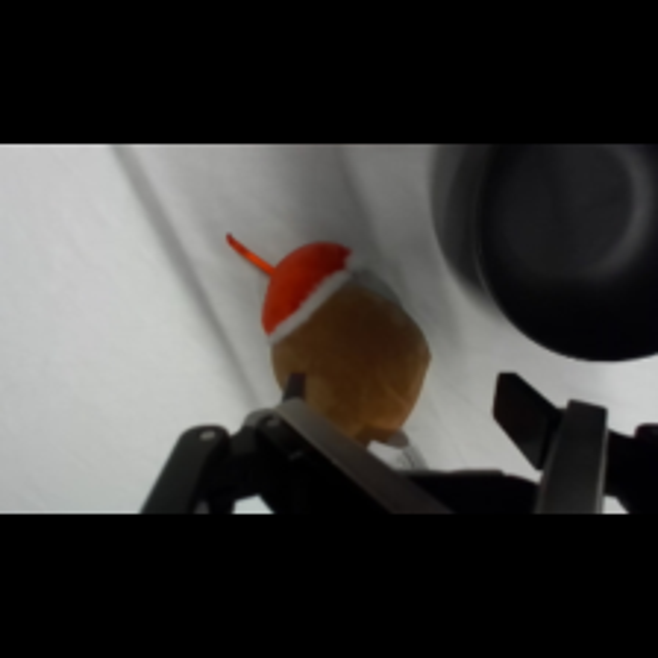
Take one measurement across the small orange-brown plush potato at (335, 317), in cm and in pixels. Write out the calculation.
Physical span ~ 7.6 cm
Opposite edges: (277, 371), (368, 288)
Span in the image = sqrt((368 - 277)**2 + (371 - 288)**2) = 123 px
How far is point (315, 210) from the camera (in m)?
0.252
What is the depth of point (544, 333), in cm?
22.5
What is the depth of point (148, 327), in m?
0.278
